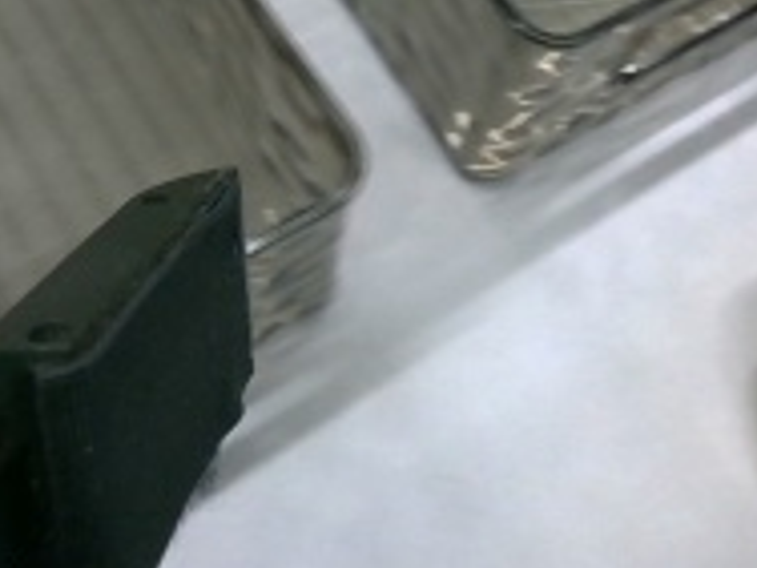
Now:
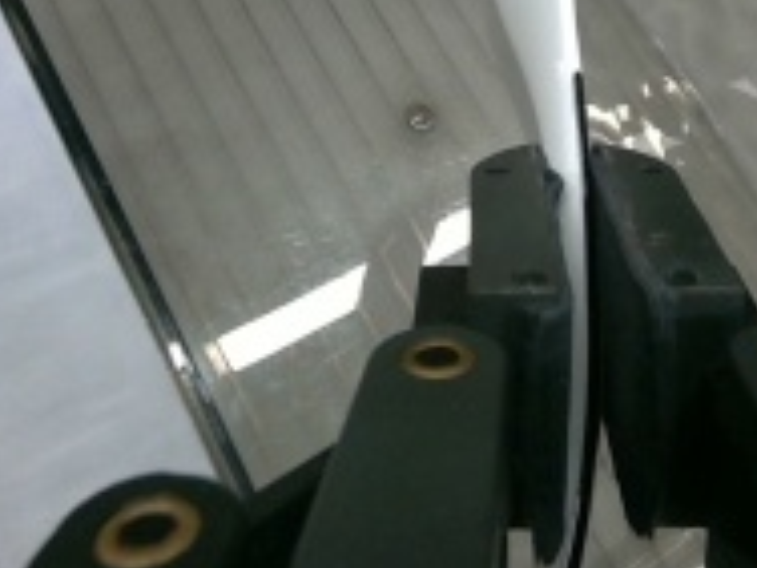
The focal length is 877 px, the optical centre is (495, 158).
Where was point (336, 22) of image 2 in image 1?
out of view
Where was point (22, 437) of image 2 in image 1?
out of view
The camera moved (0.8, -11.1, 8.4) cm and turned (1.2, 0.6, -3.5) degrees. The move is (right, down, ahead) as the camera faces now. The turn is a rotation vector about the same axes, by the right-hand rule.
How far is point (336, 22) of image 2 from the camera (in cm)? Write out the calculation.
Same point in image 1: out of view, so can't triangulate
Depth by eye ≈ 22.8 cm
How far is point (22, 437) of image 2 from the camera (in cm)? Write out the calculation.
Same point in image 1: out of view, so can't triangulate
Depth by eye ≈ 17.3 cm
